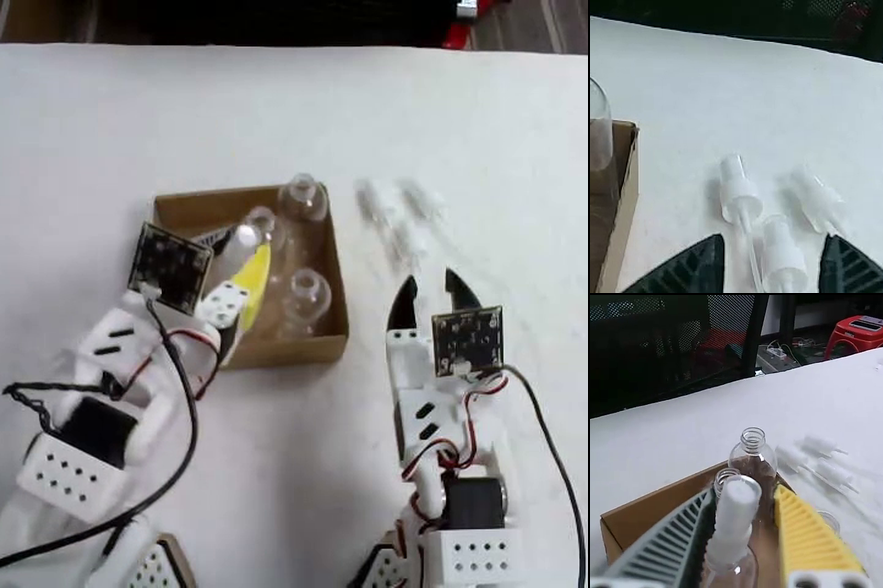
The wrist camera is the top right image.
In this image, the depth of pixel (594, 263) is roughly two hundred seventy-nine millimetres.
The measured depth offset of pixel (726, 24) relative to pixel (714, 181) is three hundred fifty millimetres.
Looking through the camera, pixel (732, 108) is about four hundred twelve millimetres away.
